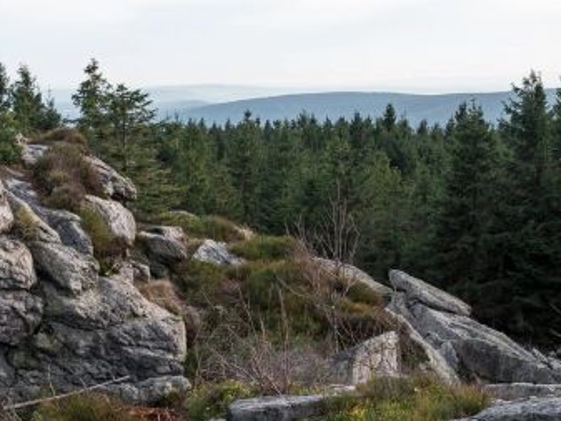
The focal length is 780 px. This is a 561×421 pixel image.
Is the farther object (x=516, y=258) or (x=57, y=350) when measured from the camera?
(x=516, y=258)

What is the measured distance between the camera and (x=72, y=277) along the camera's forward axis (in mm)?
18341

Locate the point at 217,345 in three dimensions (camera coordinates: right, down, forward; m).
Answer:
(-1.70, 3.49, 20.49)

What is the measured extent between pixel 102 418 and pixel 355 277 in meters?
15.6

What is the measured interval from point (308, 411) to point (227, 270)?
14.9 m

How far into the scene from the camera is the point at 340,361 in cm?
1763

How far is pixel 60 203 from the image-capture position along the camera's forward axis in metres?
22.1

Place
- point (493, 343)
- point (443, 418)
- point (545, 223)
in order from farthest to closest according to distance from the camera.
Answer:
1. point (545, 223)
2. point (493, 343)
3. point (443, 418)

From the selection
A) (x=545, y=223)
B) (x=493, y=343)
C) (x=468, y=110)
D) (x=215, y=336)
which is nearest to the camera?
(x=215, y=336)

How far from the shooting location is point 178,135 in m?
56.2

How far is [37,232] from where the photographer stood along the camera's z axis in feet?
61.9

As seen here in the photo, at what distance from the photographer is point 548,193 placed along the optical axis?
113 feet

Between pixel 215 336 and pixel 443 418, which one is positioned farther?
pixel 215 336

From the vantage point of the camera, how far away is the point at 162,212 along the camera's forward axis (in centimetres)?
3145

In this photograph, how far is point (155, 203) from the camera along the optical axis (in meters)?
32.0

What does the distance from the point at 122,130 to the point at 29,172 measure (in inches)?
367

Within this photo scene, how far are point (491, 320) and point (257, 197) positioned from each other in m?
22.5

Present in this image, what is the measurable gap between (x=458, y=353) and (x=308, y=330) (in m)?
5.06

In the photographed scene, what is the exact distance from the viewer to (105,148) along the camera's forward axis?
32.8 meters

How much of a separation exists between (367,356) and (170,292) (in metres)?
6.68

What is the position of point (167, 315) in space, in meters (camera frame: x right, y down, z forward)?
(-2.84, 2.59, 19.35)

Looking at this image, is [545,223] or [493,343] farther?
[545,223]

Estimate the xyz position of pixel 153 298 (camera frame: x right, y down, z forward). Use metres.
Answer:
(-3.49, 2.41, 21.28)
